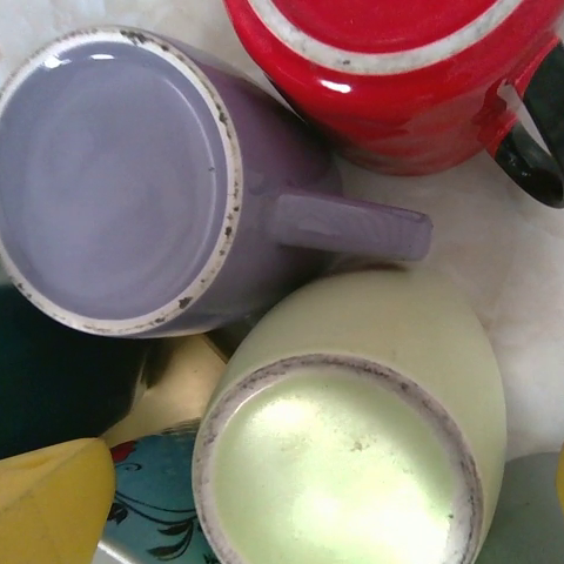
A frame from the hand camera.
My fingers vs the red mug at (x=401, y=79): how far apart, left to right? Reply in plain English.

1.4 centimetres right, more or less.

Do you need to move left to be aligned with the purple mug at (x=159, y=200)? (Y/N)

Y.

what's the forward distance to the purple mug at (x=159, y=200) from the fingertips along the tool axis
Reply in plain English.

3.7 centimetres forward.

